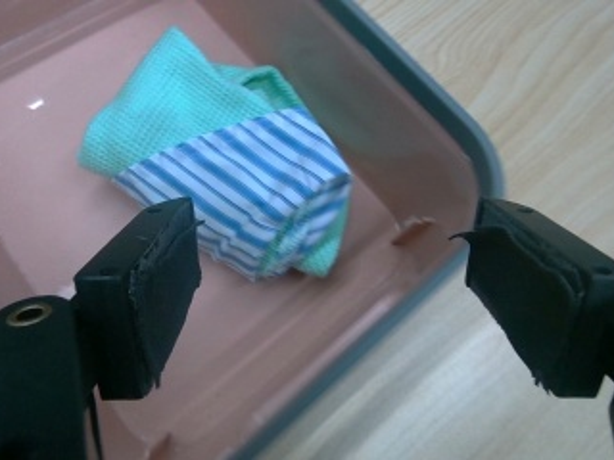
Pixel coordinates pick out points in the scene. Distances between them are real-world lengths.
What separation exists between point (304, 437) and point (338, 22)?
0.193 metres

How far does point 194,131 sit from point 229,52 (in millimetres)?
94

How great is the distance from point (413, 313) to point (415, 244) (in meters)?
0.037

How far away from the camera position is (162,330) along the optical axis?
8.2 centimetres

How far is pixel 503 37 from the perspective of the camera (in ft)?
0.957

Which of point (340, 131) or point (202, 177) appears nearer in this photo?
point (202, 177)

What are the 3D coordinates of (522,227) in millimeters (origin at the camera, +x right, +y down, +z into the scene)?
(45, -1, 86)

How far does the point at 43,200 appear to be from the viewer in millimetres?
221

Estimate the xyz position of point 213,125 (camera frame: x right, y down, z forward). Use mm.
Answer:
(-44, -49, 196)

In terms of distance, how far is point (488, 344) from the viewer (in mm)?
225

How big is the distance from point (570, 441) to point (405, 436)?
0.088 m

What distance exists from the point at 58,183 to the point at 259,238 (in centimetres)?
12.6

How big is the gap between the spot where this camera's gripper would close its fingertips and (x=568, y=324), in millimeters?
56

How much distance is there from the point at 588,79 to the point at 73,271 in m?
0.349

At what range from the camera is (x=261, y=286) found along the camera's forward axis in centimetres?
21.9

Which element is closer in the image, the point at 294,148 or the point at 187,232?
the point at 187,232

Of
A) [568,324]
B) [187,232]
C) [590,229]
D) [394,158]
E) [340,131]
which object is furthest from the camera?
[590,229]

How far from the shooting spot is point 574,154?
26.8 cm

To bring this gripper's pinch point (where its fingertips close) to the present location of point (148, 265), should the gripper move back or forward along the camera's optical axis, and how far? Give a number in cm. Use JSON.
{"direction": "back", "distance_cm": 3.5}

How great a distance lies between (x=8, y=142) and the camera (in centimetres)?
22.8

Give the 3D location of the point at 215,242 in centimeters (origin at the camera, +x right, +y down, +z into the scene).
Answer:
(-4.2, 0.6, 19.2)

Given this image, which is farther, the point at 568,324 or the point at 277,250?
the point at 277,250

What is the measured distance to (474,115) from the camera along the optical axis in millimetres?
269

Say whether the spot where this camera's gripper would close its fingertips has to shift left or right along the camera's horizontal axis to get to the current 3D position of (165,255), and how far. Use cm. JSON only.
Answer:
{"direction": "left", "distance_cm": 3.8}

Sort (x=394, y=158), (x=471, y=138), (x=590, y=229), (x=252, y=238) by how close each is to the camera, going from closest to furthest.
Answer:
1. (x=471, y=138)
2. (x=252, y=238)
3. (x=394, y=158)
4. (x=590, y=229)

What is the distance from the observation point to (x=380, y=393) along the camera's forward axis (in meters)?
0.211

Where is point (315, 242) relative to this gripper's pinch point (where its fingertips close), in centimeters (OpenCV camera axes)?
(-0.5, 0.4, 8.0)
